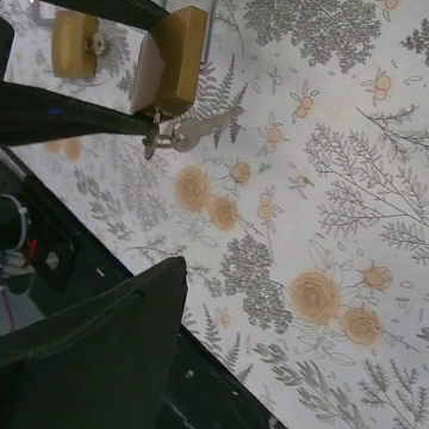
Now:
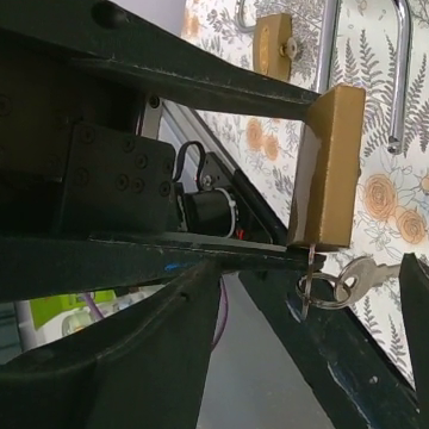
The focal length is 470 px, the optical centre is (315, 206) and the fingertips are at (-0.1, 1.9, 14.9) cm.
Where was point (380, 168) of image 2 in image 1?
[192, 161]
